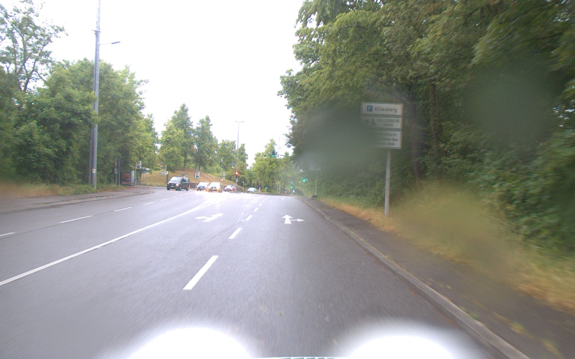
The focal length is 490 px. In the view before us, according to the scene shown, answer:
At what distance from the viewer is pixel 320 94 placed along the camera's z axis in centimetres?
1864

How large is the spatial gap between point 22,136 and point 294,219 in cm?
2039

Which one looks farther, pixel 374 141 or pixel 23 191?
pixel 23 191

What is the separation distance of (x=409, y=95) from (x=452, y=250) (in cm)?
1105

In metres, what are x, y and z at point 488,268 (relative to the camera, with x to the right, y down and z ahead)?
(3.23, 1.36, 7.80)

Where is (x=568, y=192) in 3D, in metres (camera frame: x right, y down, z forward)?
(5.62, 0.25, 9.69)

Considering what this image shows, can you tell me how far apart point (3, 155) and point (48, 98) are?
8992 millimetres

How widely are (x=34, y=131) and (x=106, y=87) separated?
12749 millimetres

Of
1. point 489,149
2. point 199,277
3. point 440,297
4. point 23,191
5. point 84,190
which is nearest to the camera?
point 440,297

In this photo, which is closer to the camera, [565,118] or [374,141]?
[565,118]

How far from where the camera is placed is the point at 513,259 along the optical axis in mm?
7196

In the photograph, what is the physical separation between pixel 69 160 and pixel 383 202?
22.7 meters

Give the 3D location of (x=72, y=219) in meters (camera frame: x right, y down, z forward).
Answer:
(-7.56, 1.34, 17.18)

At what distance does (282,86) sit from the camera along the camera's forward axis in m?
22.3

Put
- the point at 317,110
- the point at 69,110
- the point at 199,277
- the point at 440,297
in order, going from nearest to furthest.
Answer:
the point at 440,297 < the point at 199,277 < the point at 317,110 < the point at 69,110

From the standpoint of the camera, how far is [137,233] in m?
13.3

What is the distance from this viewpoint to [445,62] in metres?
12.7

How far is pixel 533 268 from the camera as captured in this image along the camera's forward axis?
650 cm

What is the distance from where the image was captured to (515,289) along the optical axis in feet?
20.9

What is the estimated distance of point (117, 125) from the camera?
1646 inches

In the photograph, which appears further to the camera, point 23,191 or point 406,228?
point 23,191

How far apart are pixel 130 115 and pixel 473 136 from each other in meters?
35.7

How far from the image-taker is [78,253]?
32.2ft
